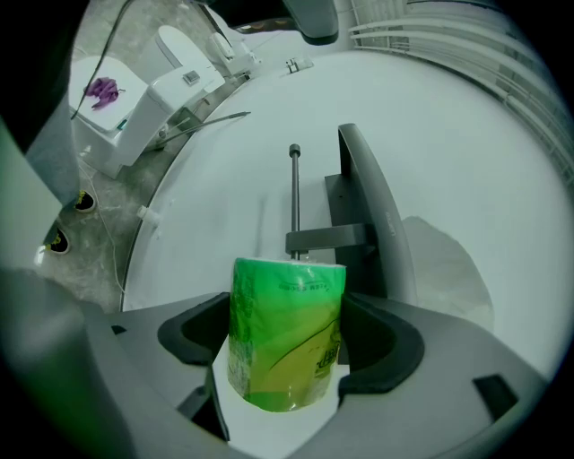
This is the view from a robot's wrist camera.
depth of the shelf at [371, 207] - 0.093 meters
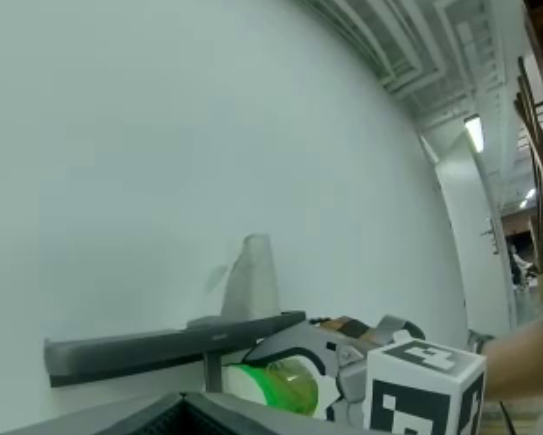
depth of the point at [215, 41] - 0.568 meters
